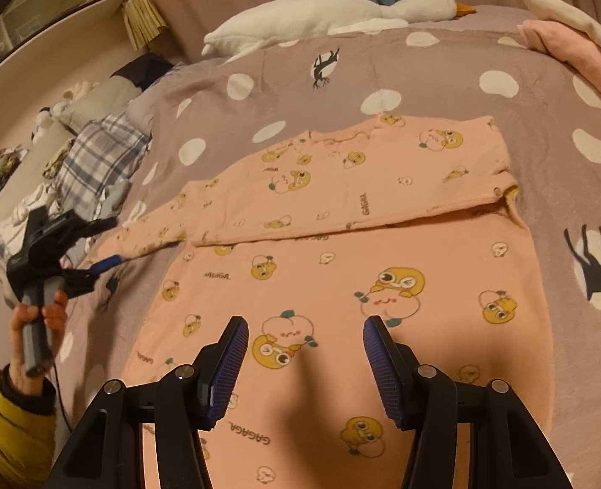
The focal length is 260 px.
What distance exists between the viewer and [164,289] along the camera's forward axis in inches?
10.29

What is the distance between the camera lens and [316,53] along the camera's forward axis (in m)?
0.445

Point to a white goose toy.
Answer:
(330, 12)

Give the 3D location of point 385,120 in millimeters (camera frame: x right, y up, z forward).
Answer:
(105, 157, 290)

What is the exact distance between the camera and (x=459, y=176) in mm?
179

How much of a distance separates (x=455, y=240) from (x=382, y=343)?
11.5 centimetres

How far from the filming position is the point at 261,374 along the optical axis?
0.529ft

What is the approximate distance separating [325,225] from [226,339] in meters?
0.150

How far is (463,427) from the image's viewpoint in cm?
9.0

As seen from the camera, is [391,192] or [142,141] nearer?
[391,192]

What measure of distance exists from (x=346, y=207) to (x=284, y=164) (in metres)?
0.134

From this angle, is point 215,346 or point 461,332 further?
point 461,332

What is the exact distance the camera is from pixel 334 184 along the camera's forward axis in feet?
0.852

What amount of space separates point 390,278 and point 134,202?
594mm

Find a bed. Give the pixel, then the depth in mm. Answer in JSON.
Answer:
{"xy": [457, 79], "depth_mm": 290}

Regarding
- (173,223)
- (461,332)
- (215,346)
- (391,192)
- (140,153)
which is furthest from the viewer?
(140,153)

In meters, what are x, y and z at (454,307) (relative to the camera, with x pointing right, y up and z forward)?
(0.094, -0.038, 0.137)

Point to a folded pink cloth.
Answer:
(575,54)

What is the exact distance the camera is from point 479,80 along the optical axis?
0.269m

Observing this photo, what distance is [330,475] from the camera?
0.332 ft
